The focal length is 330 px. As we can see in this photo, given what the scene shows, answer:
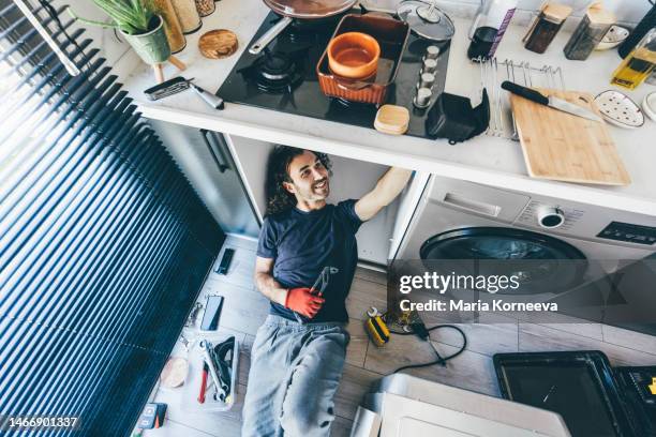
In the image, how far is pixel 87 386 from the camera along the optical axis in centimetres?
122

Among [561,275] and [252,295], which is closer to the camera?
[561,275]

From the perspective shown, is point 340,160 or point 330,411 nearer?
point 330,411

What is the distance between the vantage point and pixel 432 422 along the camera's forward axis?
81 cm

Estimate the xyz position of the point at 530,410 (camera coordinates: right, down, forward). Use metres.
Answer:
(0.52, 0.49, 0.85)

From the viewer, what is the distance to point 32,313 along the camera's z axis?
99cm

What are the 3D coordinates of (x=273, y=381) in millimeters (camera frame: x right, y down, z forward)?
(-198, 597, 1217)

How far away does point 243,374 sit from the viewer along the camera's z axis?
5.07 feet

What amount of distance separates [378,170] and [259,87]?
0.59 meters

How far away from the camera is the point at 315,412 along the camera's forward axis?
1097 mm

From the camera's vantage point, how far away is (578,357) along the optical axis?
140cm

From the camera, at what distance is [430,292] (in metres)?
1.67

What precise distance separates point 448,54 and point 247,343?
58.5 inches

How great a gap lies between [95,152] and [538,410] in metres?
1.49

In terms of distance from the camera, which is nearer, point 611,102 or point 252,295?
point 611,102

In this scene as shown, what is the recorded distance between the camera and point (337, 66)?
2.91ft

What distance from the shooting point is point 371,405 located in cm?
110

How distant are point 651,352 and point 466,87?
157cm

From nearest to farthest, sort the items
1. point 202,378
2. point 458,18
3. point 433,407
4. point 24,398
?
point 433,407 < point 24,398 < point 458,18 < point 202,378

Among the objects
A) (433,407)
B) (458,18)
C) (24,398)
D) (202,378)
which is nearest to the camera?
(433,407)

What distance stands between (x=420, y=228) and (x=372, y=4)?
0.84 metres

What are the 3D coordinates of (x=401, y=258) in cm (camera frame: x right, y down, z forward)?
(33, 18, 148)

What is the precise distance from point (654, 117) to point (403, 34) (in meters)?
0.73
